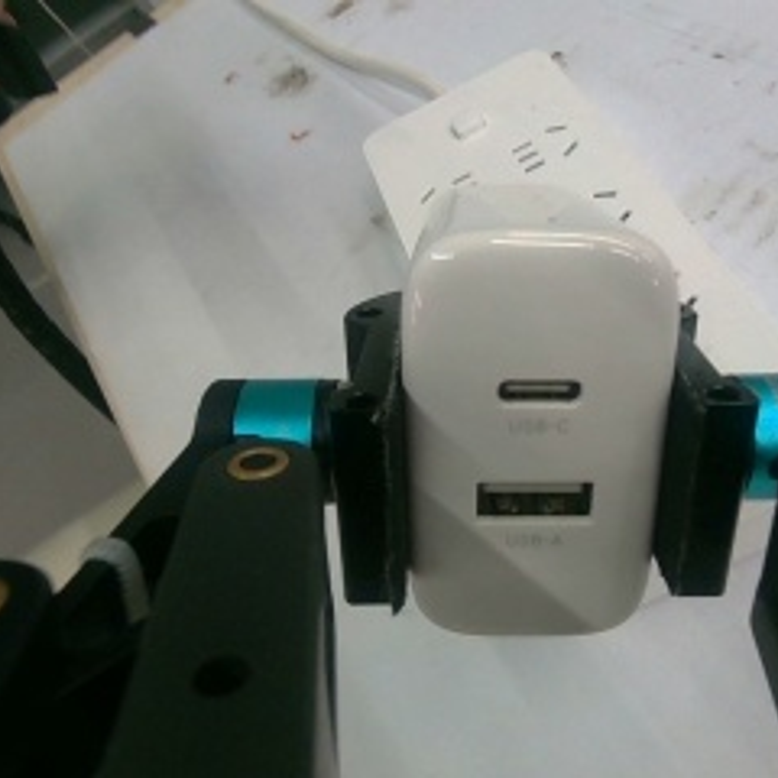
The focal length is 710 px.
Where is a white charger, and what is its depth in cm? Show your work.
Pixel: (539, 316)
Endpoints: (406, 410), (666, 410)
Apparent size = 666 - 406 = 260 px
Actual size ≈ 3.2 cm
Distance = focal length · actual size / apparent size = 710 · 3.2 / 260 = 8.7 cm
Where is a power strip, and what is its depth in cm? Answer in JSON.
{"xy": [510, 131], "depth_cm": 27.0}
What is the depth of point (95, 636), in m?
0.06
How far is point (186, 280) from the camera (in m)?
0.34
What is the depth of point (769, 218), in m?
0.25
